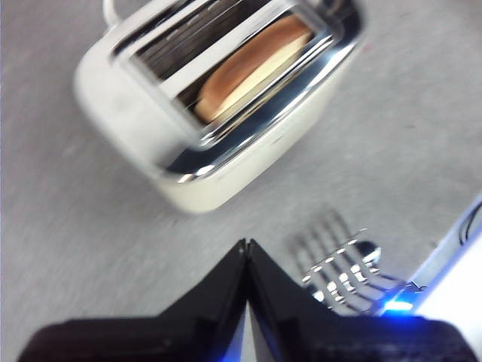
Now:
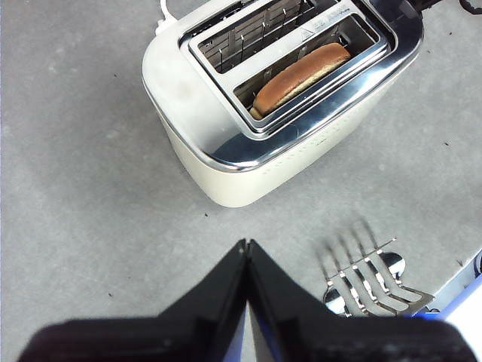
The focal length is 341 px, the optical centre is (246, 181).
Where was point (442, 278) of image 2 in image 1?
[416, 262]
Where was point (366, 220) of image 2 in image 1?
[337, 211]
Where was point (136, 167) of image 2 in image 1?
[98, 181]
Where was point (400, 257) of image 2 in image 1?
[374, 245]
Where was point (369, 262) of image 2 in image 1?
[344, 253]
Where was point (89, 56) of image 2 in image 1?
[40, 71]
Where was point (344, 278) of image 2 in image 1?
[320, 271]
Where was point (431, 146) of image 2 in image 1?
[396, 130]
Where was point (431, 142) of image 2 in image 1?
[395, 126]
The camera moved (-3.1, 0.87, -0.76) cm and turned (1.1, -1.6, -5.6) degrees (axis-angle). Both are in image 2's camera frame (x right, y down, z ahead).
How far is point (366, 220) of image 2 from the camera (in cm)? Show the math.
In image 1: (337, 211)
Lens distortion: small
Corrected for the turn = (337, 211) rotated by (-1.1, 1.6, 5.6) degrees = (344, 227)
Disparity in x = 344 - 366 = -22 px
Pixels from centre = 344 - 246 = 98 px
Depth = (focal length * move right - pixels from centre * move ahead) / disparity = (341 * (-3.1) - 98 * (-0.76)) / (-22) = (-1057.1 - (-74.48)) / (-22) = -982.62 / (-22) = 44.7 cm
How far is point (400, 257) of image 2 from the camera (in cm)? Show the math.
In image 1: (374, 245)
Lens distortion: small
Corrected for the turn = (374, 245) rotated by (-1.1, 1.6, 5.6) degrees = (378, 265)
Disparity in x = 378 - 400 = -22 px
Pixels from centre = 378 - 246 = 132 px
Depth = (focal length * move right - pixels from centre * move ahead) / disparity = (341 * (-3.1) - 132 * (-0.76)) / (-22) = (-1057.1 - (-100.32)) / (-22) = -956.78 / (-22) = 43.5 cm
